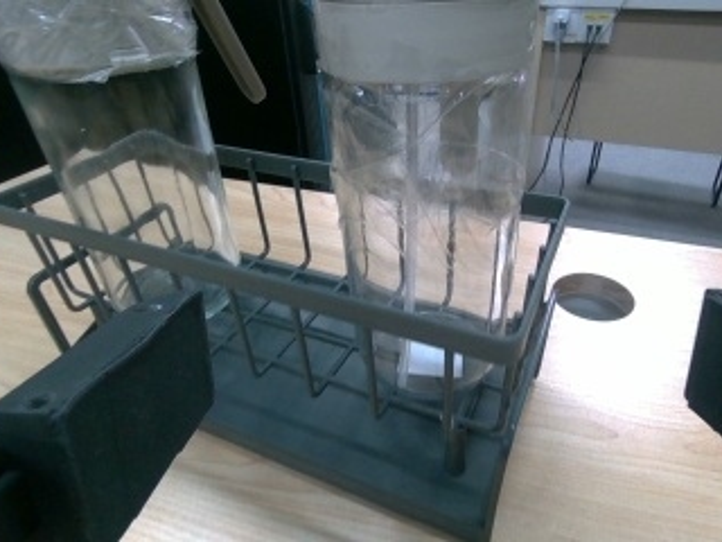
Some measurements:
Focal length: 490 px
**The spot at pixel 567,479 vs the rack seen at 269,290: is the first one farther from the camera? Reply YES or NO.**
YES

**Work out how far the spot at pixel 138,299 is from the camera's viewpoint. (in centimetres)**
21.6 cm or so.

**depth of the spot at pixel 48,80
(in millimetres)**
164 mm or so.

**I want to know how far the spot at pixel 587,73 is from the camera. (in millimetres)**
Maybe 1257 mm.

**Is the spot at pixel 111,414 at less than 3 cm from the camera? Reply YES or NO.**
NO

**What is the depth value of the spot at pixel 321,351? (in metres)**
Depth: 0.232 m.

